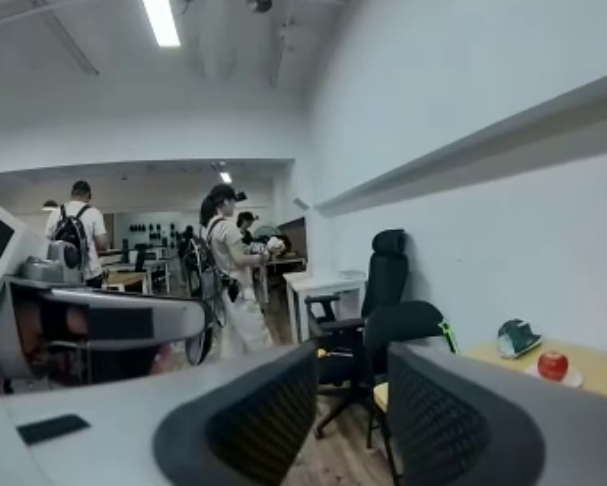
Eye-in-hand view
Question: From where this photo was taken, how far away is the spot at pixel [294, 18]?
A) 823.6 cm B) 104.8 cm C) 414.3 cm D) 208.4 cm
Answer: D

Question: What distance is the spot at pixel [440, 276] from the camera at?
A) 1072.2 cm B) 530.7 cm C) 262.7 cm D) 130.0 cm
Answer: D

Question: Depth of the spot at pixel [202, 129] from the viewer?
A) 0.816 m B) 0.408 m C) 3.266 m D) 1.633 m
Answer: C

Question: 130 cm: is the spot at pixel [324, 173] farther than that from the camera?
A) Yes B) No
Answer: A

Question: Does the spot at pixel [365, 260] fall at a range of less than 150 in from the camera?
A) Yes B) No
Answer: A

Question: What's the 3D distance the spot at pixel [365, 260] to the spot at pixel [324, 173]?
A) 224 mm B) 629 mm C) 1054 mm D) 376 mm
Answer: C

